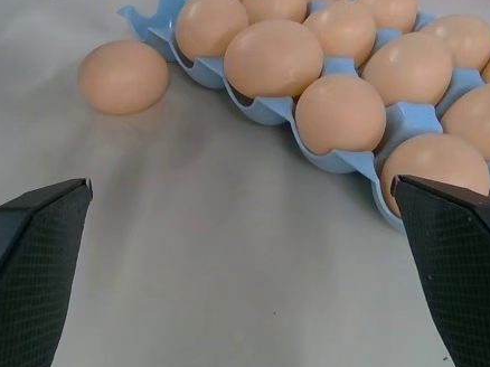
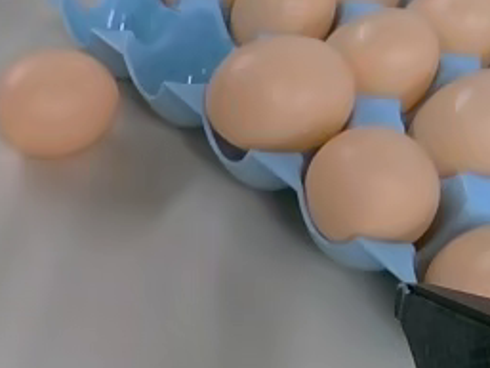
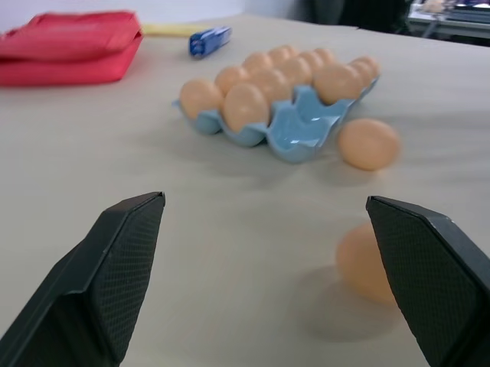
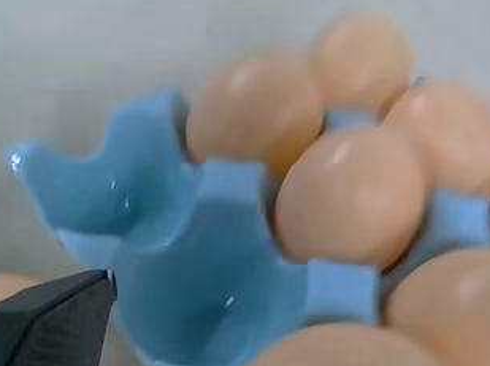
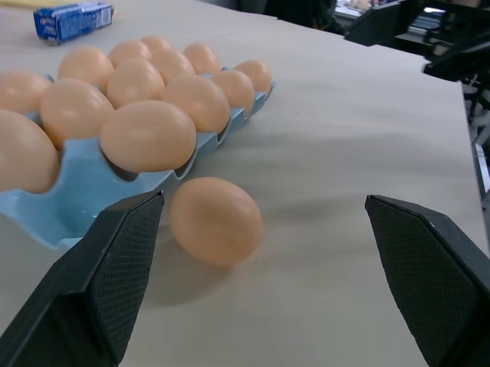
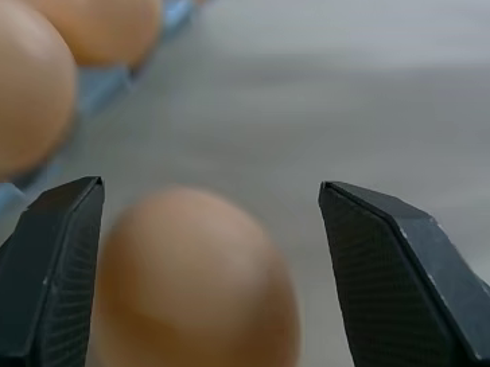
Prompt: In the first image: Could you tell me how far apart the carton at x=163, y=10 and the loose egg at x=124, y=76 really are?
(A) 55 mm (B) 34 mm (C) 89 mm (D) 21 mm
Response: C

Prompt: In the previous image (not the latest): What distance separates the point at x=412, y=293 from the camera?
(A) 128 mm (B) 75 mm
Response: B

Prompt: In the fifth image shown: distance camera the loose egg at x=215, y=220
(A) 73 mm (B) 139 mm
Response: B

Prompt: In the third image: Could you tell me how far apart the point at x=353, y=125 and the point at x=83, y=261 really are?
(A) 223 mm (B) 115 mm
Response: A

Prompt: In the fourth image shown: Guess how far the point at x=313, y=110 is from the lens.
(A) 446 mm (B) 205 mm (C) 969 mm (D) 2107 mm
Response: B

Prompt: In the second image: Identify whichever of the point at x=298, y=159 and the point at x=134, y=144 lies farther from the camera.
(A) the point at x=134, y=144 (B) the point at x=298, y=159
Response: A

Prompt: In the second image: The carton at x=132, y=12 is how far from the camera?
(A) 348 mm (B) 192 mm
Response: A

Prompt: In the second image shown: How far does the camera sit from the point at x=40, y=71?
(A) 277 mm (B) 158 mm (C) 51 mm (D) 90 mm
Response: A

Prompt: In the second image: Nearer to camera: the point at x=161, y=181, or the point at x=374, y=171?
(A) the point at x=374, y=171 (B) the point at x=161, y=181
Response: A

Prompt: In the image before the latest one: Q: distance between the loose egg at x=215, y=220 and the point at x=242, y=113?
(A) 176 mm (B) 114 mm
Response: B

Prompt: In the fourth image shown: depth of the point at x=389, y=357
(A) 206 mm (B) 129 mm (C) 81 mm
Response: B

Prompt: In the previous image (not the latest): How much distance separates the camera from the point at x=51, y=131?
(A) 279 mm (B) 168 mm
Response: B

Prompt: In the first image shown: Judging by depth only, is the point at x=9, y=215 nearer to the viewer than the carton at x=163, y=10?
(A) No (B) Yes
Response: B

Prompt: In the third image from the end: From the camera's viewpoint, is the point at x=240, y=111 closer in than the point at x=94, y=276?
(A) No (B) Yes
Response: A

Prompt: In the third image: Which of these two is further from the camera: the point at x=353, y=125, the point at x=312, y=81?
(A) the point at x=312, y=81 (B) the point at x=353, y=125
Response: A

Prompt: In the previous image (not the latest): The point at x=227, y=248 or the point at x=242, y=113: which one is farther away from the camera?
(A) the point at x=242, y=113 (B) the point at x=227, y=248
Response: A

